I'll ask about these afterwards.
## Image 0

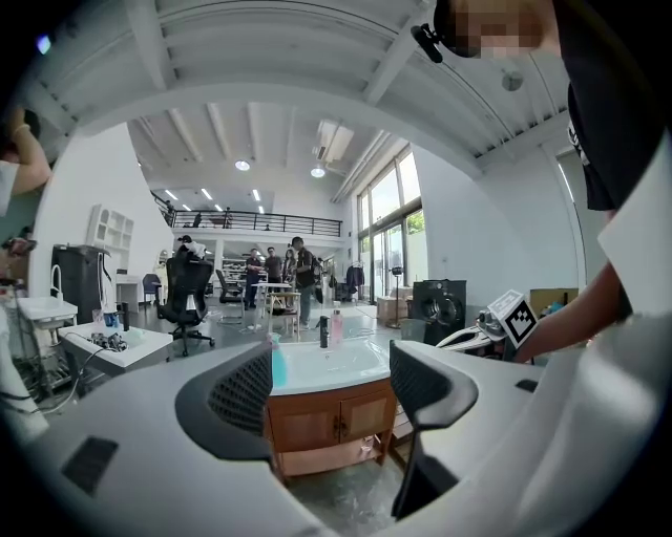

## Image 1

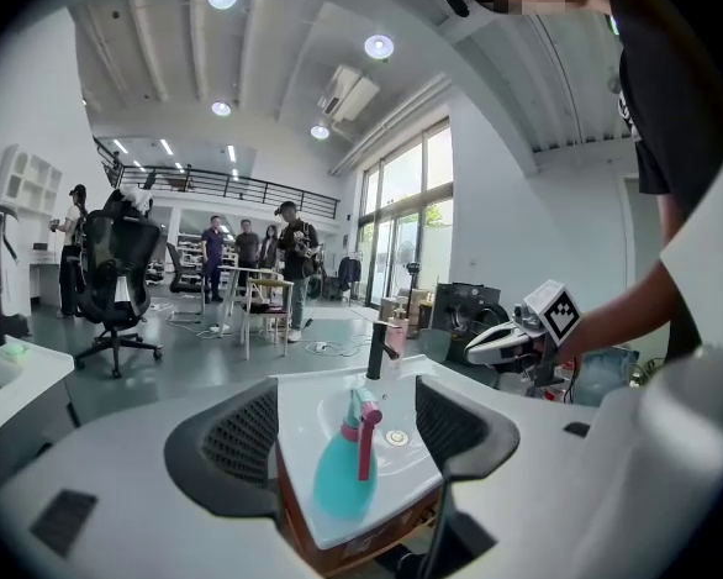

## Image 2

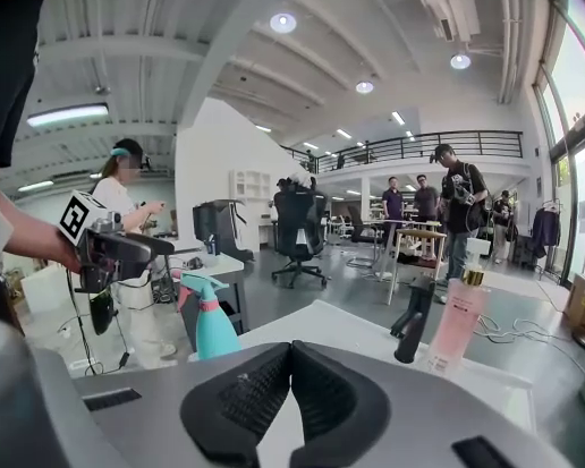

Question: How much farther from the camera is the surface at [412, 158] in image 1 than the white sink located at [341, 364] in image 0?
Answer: 3.56 m.

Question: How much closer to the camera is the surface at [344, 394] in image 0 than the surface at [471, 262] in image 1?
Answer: 2.14 m.

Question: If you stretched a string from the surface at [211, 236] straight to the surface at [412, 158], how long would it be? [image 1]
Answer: 5.04 m.

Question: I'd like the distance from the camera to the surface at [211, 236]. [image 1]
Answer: 2.90 m.

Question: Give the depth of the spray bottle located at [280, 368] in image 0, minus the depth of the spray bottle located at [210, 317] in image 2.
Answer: 0.25 m.

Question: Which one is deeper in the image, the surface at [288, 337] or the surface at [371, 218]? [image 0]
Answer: The surface at [371, 218].

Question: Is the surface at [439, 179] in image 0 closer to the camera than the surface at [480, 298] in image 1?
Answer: No.

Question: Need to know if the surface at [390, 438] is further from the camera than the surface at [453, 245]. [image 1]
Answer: No.

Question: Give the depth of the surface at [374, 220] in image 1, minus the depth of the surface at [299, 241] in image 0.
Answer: 2.68 m.

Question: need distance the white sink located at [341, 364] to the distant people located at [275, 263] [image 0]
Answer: 4.12 m.

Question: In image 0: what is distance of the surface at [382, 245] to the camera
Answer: 5.16 m.

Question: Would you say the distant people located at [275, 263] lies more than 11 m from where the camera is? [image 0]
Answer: No.

